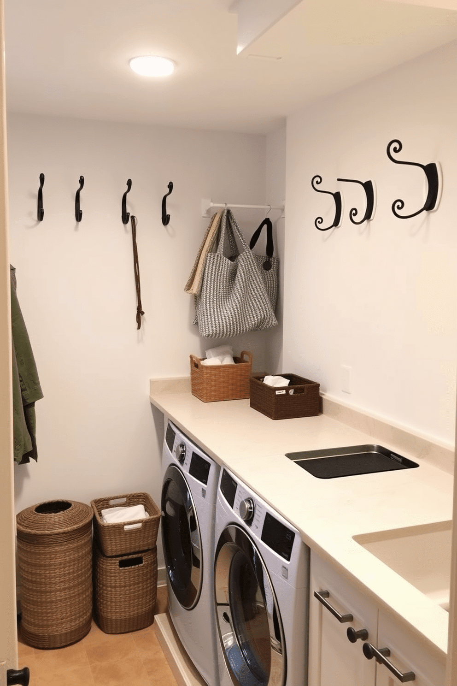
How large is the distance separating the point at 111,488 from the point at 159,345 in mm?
754

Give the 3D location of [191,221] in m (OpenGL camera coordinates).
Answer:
(-0.18, 0.61, -3.13)

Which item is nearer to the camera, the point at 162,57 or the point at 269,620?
the point at 269,620

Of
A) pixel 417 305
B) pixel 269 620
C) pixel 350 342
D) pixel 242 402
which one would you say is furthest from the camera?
pixel 242 402

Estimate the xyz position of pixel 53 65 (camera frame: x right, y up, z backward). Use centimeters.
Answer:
(-61, 96, -215)

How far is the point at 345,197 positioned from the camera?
243 cm

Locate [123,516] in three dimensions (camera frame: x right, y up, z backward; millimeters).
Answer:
(-484, -796, -2863)

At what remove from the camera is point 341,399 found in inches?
100.0

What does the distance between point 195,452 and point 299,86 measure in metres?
1.45

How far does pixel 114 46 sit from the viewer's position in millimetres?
1951

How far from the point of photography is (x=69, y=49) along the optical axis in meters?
1.99

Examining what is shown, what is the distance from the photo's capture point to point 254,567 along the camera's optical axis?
1766mm

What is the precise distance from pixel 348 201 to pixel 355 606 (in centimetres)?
155

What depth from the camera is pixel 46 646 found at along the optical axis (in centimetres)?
268

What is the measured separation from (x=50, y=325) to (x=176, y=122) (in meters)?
1.13

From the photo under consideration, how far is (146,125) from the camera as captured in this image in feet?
9.85

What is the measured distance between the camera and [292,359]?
2926 mm

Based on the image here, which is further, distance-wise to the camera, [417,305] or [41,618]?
[41,618]

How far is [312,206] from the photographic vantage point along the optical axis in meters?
2.68

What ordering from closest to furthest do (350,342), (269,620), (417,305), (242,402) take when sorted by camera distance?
1. (269,620)
2. (417,305)
3. (350,342)
4. (242,402)

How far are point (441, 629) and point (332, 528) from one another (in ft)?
1.41

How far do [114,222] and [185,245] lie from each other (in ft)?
1.22

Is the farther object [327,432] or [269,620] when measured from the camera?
[327,432]
